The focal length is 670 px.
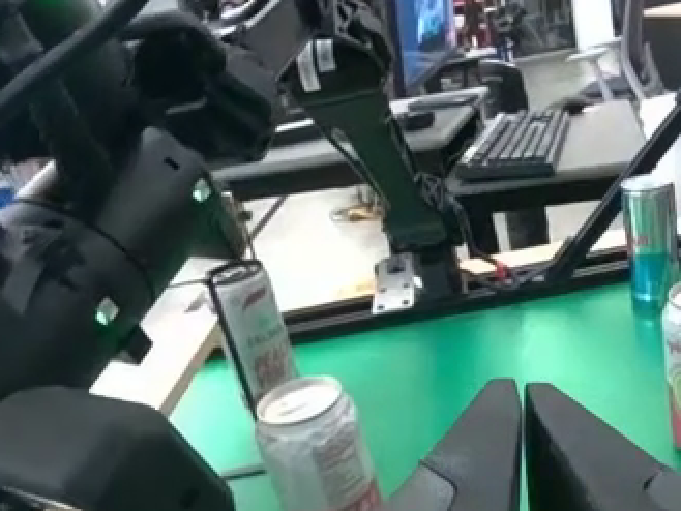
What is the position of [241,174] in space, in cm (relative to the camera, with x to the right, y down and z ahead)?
(-16.8, -14.1, 124.5)

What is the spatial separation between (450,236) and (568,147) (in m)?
0.504

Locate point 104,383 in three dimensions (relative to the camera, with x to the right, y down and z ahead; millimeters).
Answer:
(-152, 86, 471)

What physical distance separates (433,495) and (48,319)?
17.6 cm

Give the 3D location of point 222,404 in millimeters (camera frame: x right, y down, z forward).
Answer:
(-119, 156, 723)

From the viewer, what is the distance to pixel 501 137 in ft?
4.005

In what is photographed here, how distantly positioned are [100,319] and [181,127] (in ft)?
0.282

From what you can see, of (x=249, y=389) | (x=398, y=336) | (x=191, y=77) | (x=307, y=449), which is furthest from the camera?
(x=398, y=336)

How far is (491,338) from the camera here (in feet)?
2.305

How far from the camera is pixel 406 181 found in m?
0.665

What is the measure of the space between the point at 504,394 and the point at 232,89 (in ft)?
0.688

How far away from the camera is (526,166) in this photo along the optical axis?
1043mm

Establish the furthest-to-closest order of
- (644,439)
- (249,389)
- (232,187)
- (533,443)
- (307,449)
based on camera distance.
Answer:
(232,187) > (249,389) > (644,439) > (307,449) > (533,443)

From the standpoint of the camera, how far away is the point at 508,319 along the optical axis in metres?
0.735

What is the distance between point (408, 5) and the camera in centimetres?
109.7

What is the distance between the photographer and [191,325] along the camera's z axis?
0.532 m

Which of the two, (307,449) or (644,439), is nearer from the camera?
(307,449)

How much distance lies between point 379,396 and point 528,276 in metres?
0.250

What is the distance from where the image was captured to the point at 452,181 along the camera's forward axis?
3.647 ft

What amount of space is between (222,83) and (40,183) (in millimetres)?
75

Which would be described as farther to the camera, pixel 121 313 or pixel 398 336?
pixel 398 336

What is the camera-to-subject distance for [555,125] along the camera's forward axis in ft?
4.235
